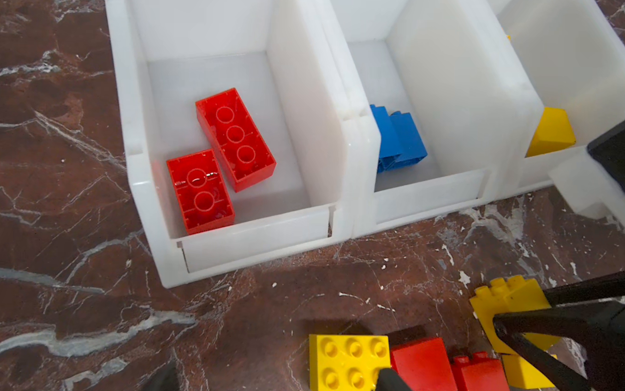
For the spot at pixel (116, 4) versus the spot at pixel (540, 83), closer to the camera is the spot at pixel (116, 4).
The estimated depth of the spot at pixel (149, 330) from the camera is 18.2 cm.
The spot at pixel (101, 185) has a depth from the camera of 20.2 cm.
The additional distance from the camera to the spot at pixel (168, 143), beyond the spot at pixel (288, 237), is 3.4 cm.
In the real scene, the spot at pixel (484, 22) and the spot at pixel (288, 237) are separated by 19.7 cm, point to point.
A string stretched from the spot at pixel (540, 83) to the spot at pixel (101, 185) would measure 38.7 cm.
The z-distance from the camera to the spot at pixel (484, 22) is 23.8 cm.
